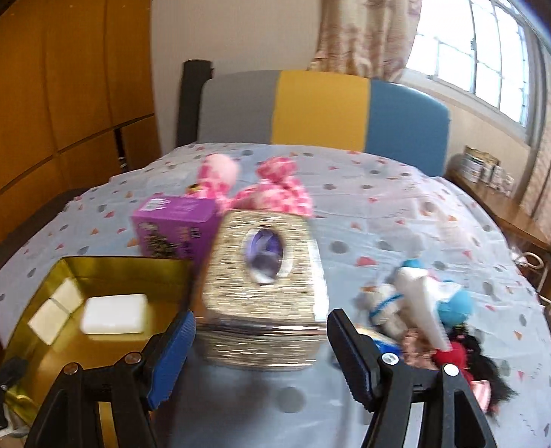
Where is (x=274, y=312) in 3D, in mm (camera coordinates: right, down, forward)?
(0, 70, 173)

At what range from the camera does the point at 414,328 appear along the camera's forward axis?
22.8 cm

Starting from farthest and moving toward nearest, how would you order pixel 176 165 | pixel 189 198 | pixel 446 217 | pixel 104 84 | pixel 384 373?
pixel 104 84 > pixel 176 165 > pixel 446 217 > pixel 189 198 > pixel 384 373

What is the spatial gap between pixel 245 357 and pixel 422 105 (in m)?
1.060

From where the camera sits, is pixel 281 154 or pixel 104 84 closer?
pixel 281 154

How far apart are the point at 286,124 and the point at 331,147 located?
0.204 m

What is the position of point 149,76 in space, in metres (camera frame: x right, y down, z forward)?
(-0.790, -0.999, 1.120)

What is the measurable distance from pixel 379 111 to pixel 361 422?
38.37 inches

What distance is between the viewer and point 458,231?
1.368 feet

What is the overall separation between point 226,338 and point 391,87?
1.039 metres

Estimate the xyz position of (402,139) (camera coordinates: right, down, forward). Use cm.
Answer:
(51.9, -35.5, 80.0)

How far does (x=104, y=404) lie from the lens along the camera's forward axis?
0.145 metres

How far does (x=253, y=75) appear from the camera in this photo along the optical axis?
893 millimetres

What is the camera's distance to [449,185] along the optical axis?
0.689 meters

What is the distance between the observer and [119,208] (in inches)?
19.50

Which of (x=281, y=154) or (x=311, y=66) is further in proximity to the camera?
(x=311, y=66)

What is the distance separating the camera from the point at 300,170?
0.671 m

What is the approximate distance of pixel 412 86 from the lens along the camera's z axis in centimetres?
90.1

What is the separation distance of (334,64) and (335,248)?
38.30 inches

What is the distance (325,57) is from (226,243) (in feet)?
3.652

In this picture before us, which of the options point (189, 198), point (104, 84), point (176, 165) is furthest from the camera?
point (104, 84)

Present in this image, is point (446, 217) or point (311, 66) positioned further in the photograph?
point (311, 66)

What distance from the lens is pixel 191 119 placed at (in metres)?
1.081
